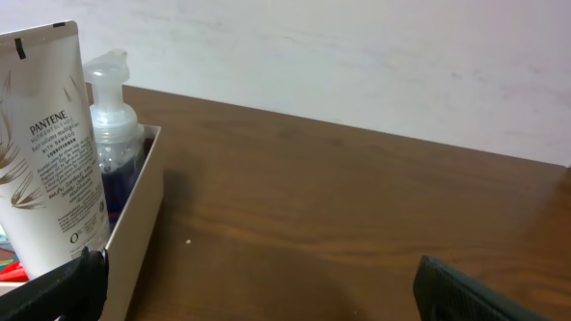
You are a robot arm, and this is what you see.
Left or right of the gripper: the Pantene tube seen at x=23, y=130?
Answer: left
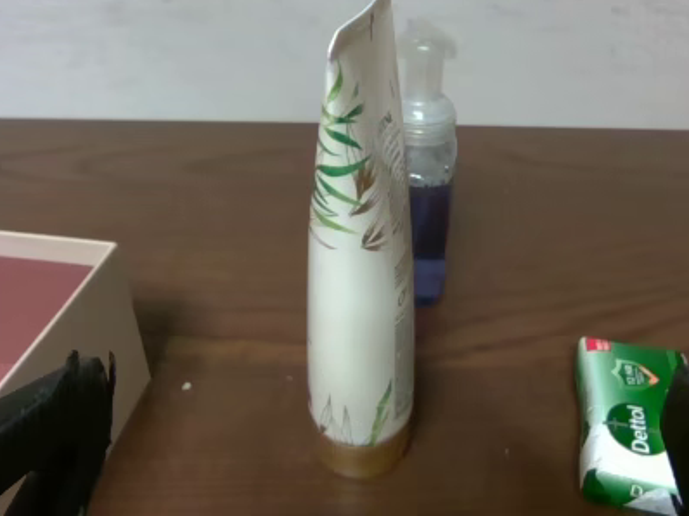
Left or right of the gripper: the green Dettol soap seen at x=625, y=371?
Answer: right
